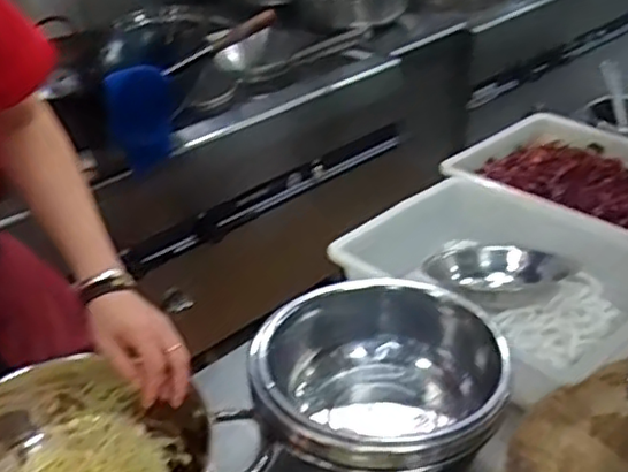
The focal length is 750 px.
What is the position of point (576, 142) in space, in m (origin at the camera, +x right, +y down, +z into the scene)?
(0.470, -0.168, 1.366)

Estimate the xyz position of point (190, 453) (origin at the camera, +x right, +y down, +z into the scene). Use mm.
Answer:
(-138, 241, 837)

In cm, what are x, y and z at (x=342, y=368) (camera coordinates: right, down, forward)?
(3.2, 15.2, 86.6)

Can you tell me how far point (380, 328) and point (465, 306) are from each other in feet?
0.33

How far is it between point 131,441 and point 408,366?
1.050 ft

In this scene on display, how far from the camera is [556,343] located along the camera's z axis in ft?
3.15

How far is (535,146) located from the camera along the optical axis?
1363 millimetres

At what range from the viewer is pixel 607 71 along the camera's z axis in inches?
60.08

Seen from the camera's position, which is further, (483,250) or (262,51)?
(262,51)

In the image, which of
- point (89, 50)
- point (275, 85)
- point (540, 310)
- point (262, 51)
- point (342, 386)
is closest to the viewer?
point (342, 386)

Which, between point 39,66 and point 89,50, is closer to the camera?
point 39,66

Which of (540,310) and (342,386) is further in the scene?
(540,310)

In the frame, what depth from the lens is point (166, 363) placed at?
0.76 m

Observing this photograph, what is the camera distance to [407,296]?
0.86m

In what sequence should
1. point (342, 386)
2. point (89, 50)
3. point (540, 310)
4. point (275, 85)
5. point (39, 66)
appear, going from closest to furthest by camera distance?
point (39, 66) → point (342, 386) → point (540, 310) → point (89, 50) → point (275, 85)

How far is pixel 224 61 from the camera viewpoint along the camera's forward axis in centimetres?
220.0

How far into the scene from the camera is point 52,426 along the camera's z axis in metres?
0.87

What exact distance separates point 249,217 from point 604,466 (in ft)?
3.79

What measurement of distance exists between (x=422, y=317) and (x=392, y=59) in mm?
1419

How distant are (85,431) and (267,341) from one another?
0.886 ft

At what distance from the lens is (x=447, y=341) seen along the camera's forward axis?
0.86 meters

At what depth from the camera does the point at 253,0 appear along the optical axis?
8.406ft

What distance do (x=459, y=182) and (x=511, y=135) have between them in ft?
0.96
